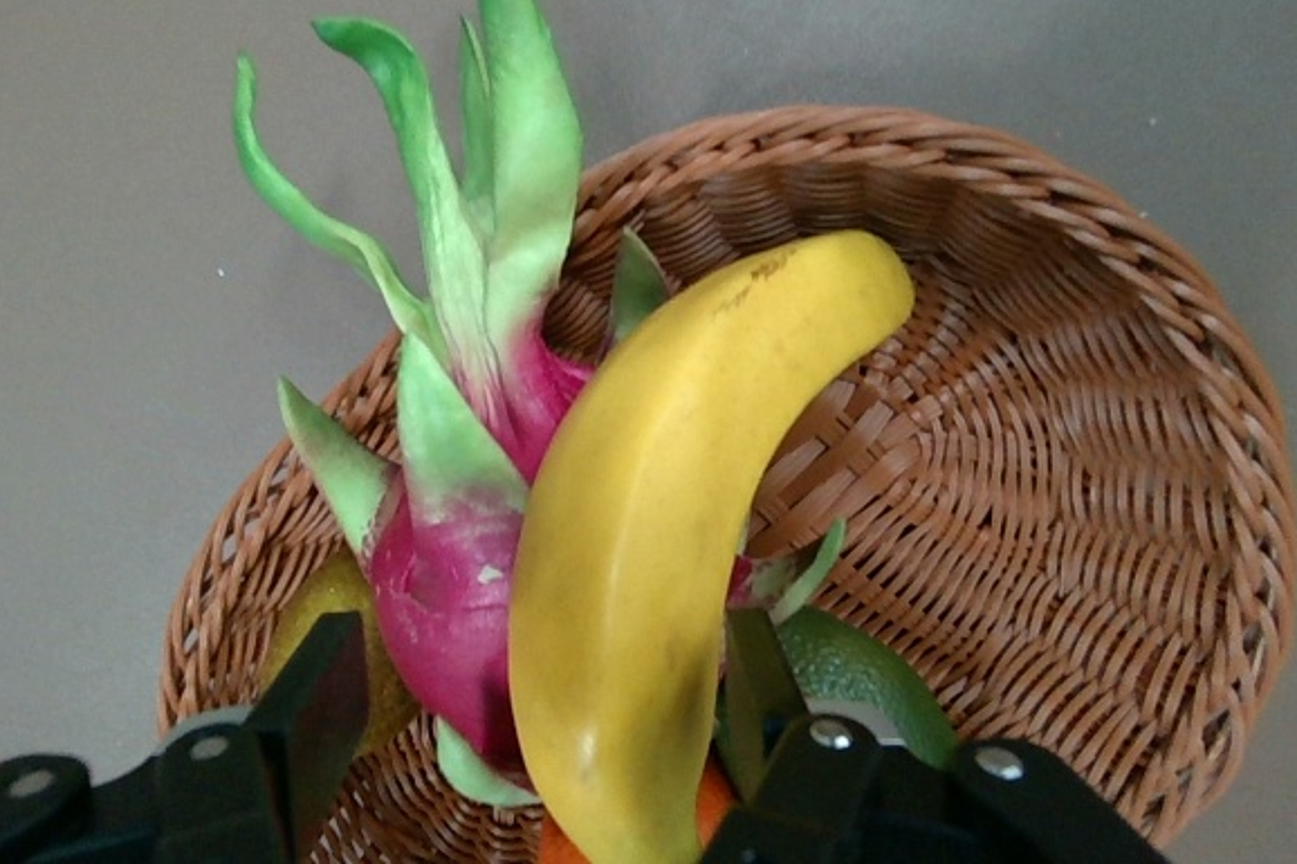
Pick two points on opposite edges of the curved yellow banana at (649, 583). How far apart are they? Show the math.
Actual span ≈ 12.6 cm
Opposite edges: (558, 820), (780, 246)
Span in pixels = √((780 − 558)² + (820 − 246)²) = 615 px
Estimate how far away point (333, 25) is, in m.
0.202
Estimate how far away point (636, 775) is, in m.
0.144
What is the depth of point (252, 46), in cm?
29.7
